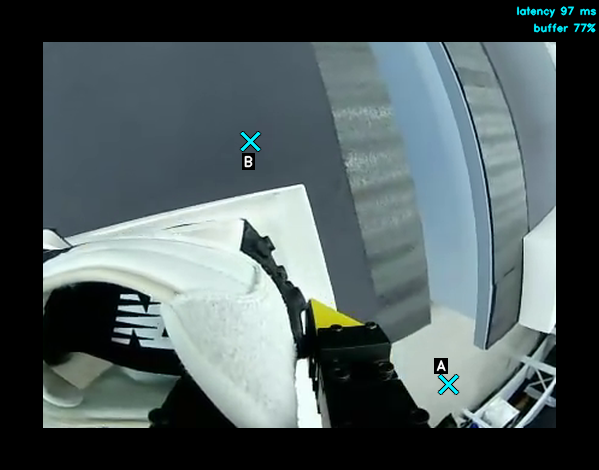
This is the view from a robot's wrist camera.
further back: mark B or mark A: mark A
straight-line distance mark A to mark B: 232.6 cm
